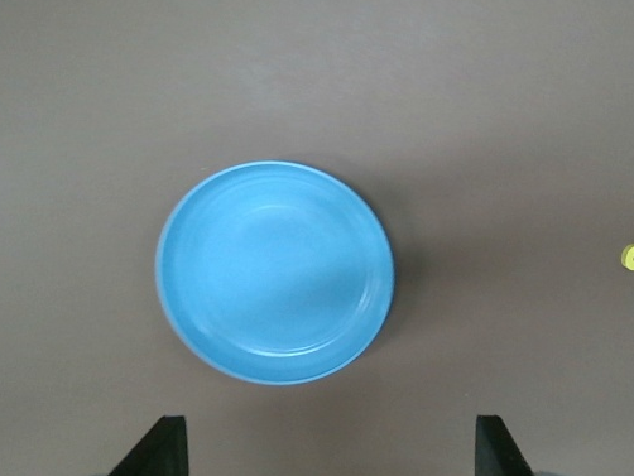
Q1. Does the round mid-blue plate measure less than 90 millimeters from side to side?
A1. no

